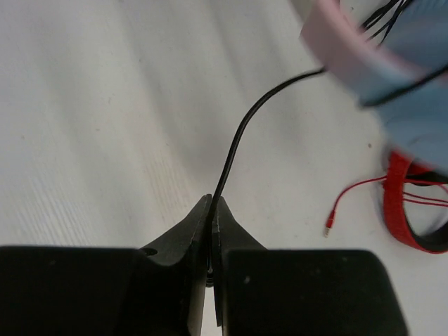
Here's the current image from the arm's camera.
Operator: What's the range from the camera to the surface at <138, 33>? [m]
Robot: 0.301
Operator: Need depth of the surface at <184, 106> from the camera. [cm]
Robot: 31.3
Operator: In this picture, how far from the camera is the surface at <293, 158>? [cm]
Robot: 35.9
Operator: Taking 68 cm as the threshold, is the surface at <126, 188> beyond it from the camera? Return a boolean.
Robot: false
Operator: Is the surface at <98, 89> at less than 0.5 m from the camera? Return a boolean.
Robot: true
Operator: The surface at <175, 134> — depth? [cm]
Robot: 30.8
